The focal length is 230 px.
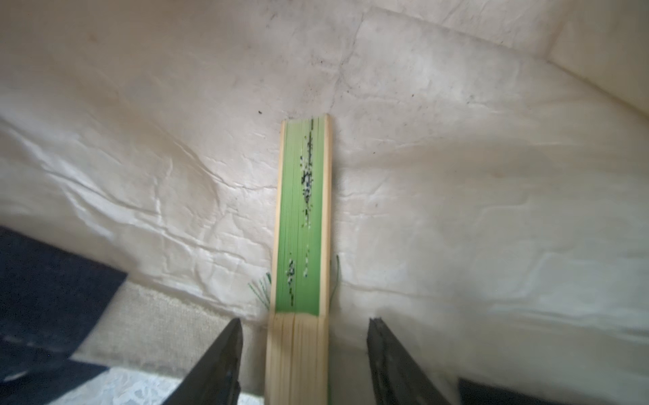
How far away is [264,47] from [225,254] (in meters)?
0.13

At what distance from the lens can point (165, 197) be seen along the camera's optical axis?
11.9 centimetres

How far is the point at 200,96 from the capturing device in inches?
5.51

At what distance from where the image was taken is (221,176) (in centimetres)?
12.7

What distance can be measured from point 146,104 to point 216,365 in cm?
13.8

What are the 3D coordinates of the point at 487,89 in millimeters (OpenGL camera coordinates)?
(108, 66, -141)

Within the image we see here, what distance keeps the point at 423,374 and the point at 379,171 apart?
0.09 metres

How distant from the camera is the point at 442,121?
13.6 cm

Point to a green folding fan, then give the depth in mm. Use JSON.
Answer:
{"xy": [303, 227], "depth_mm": 114}

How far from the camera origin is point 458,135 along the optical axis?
0.436ft

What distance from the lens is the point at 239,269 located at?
0.12 metres

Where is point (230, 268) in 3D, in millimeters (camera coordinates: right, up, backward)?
(-43, -32, -119)

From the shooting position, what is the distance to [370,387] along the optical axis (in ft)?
0.35

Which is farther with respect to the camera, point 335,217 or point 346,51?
point 346,51

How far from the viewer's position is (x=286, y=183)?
11.8cm

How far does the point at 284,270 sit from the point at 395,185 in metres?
0.08

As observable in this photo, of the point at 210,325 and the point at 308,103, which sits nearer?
the point at 210,325

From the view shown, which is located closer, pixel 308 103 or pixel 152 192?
pixel 152 192
